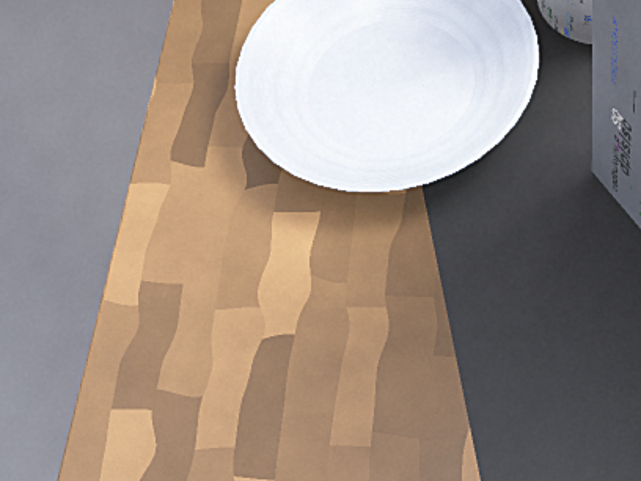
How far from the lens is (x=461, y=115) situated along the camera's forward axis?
64.8 cm

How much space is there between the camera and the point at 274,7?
692 mm

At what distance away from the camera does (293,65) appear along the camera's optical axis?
68.5cm

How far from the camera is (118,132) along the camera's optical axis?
152.1cm

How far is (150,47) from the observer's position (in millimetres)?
1588

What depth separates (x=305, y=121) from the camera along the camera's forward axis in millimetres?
665

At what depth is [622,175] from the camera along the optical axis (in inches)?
22.62

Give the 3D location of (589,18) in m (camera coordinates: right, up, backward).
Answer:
(0.153, 0.126, -0.634)

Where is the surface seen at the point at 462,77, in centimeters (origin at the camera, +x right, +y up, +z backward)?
(8.3, 9.5, -66.1)

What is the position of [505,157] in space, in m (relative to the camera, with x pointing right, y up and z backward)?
(0.104, 0.046, -0.632)

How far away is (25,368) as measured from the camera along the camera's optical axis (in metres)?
1.365

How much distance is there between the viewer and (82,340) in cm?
136.9
